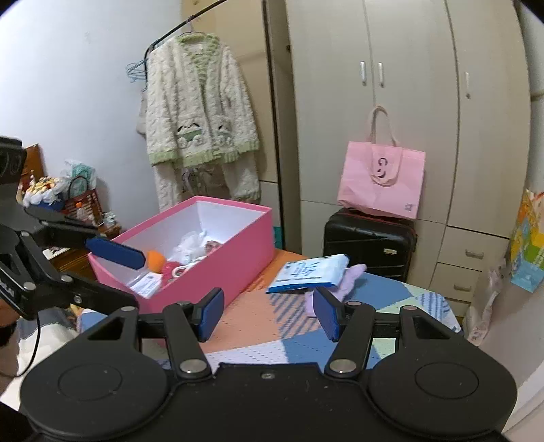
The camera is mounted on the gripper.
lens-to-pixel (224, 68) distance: 102.9 cm
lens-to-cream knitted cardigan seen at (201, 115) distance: 101.5 cm
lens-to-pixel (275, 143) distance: 92.3 cm
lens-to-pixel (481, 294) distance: 81.3 cm
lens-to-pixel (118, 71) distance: 111.7 cm
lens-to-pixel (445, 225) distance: 88.8 cm
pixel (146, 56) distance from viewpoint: 114.7 cm
